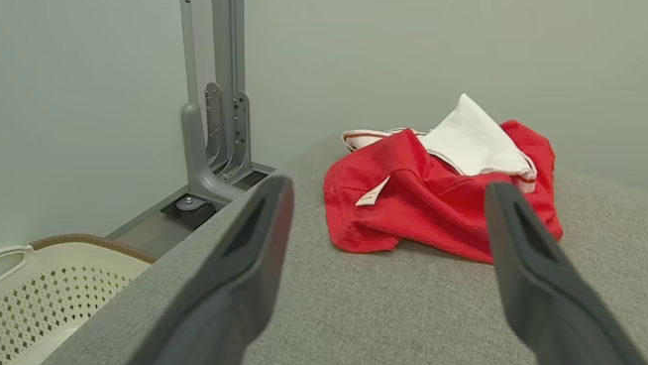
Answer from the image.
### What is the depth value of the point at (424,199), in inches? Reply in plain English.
Maybe 14.0 in.

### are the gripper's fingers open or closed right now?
open, with a wide gap

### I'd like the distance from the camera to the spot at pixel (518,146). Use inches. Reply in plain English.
Roughly 16.8 in from the viewpoint.

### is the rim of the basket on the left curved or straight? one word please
curved

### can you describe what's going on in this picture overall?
a gripper is reaching over a grey fabric-like surface with a crumpled red and white piece of fabric on it. there's a cream basket with holes at the lower left, and a grey metal frame stands near the pale walls behind.

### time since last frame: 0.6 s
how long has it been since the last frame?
0.6 seconds

